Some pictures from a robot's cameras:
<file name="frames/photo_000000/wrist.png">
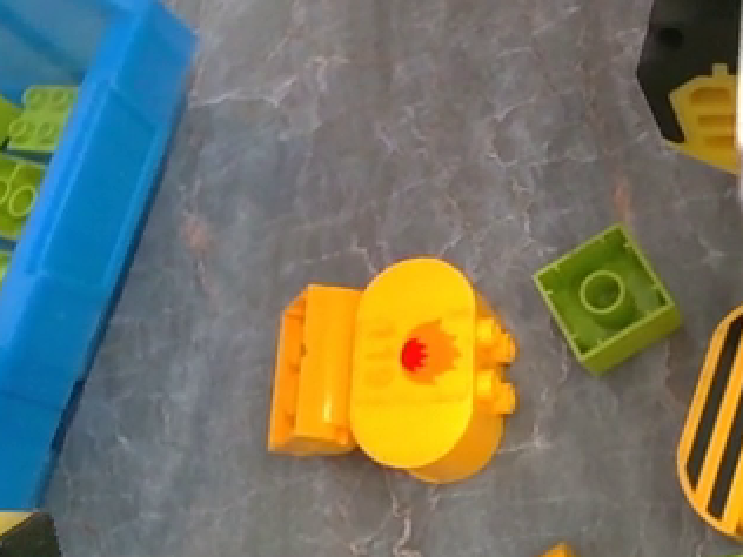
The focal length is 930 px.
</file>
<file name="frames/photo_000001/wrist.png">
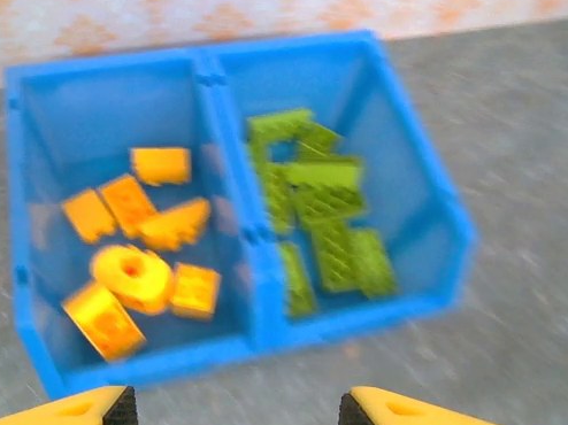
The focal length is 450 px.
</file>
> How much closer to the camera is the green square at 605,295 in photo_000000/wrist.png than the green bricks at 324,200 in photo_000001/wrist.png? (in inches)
5.3 in
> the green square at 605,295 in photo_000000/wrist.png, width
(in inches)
1.3 in
